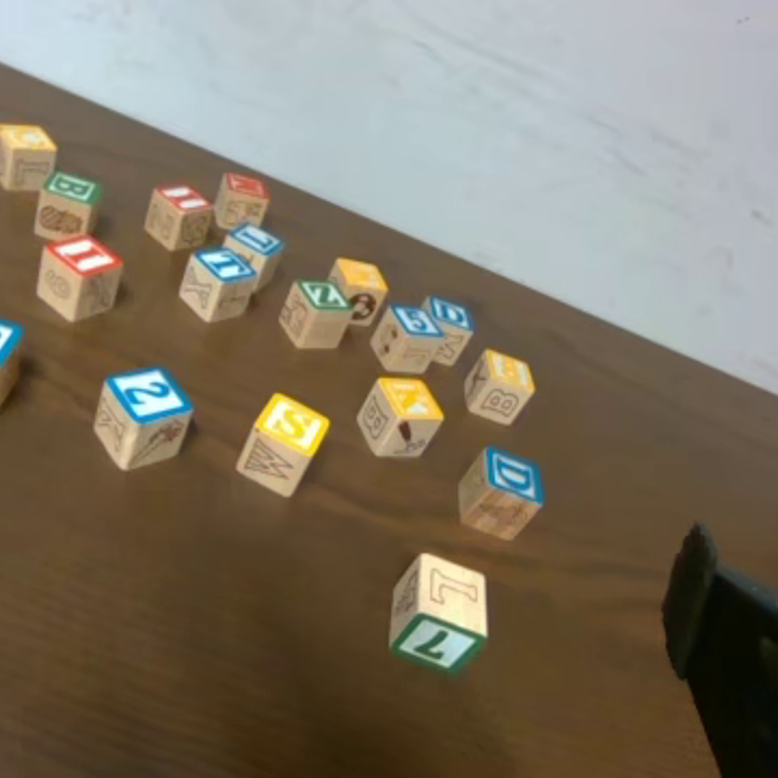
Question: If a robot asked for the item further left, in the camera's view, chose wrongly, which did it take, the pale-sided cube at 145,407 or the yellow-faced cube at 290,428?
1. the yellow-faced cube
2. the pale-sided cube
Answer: 1

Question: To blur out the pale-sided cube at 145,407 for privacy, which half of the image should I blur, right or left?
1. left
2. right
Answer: 1

